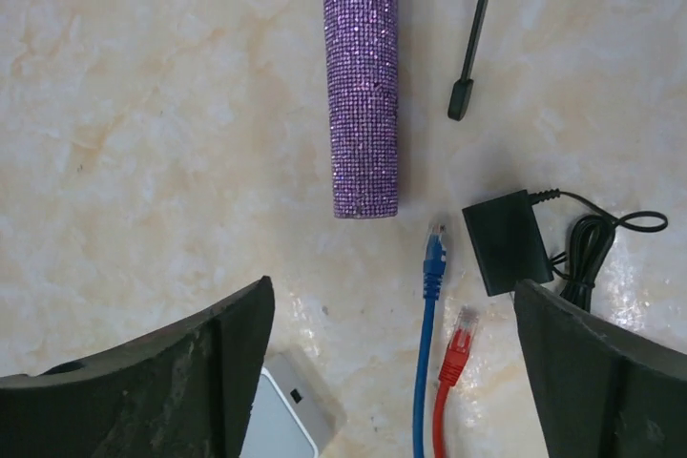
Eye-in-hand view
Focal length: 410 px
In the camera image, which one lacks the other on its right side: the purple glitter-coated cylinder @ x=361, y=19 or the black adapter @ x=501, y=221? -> the black adapter
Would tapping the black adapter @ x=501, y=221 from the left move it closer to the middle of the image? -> no
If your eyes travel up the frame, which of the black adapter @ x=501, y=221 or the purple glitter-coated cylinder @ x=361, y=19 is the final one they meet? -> the purple glitter-coated cylinder
